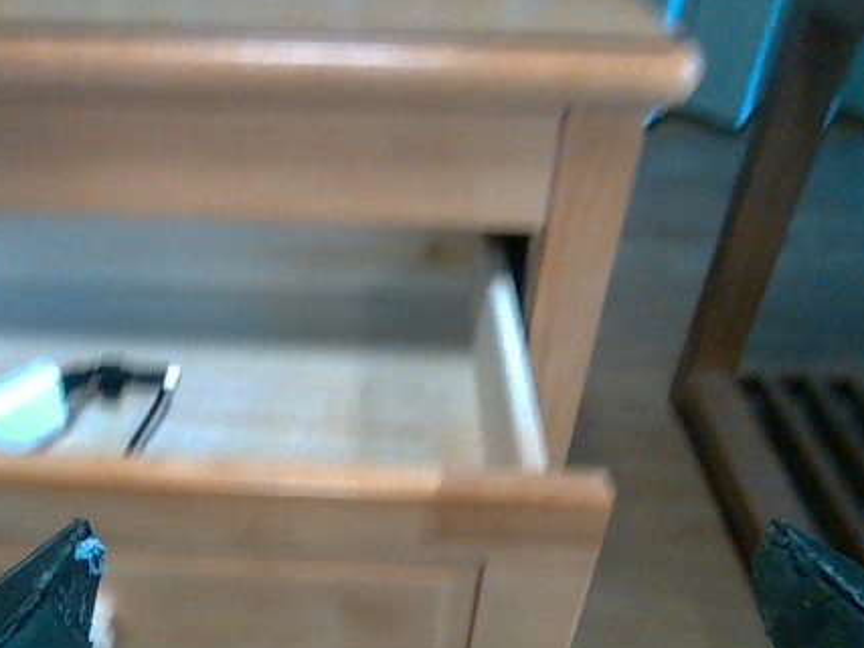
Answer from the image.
After going 4.1 inches forward, am I still short of the drawer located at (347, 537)?
(A) Yes (B) No
A
Could you tell me how far to the left or right the drawer is from the fingers?
left 0.3 inches
